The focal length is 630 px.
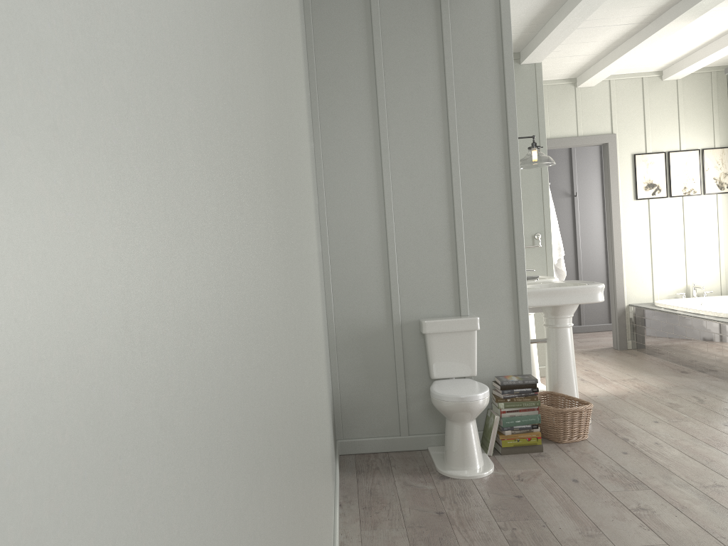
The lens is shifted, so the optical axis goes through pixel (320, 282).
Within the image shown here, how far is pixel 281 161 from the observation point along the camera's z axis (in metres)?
1.30

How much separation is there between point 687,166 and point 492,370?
4106 millimetres

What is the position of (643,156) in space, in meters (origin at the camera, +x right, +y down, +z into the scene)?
(3.26, -1.27, 6.33)

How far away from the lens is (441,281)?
3.70 m

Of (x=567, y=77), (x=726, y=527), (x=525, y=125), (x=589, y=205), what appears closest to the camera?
(x=726, y=527)

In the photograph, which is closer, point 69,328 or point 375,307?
point 69,328

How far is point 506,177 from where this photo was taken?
365cm

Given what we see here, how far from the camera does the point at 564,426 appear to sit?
12.9 feet

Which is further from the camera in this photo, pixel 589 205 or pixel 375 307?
pixel 589 205

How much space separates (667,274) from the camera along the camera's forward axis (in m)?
6.39

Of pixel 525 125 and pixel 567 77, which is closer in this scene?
pixel 525 125

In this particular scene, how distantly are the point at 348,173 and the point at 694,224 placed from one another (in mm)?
4507

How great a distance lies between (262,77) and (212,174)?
0.55m

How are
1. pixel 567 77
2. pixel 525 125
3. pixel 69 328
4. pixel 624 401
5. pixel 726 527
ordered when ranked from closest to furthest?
pixel 69 328
pixel 726 527
pixel 624 401
pixel 525 125
pixel 567 77

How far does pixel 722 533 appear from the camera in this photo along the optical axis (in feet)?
8.08

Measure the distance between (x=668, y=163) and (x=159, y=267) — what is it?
7065 millimetres

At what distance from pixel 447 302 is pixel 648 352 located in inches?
136

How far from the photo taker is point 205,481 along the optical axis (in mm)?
452

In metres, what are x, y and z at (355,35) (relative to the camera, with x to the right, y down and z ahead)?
(0.21, -1.43, 3.64)

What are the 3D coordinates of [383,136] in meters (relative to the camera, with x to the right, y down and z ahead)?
(0.37, -0.85, 3.65)

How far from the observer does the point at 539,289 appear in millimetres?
3831

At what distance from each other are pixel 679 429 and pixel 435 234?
189cm

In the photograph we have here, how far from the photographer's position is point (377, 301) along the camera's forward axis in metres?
3.71
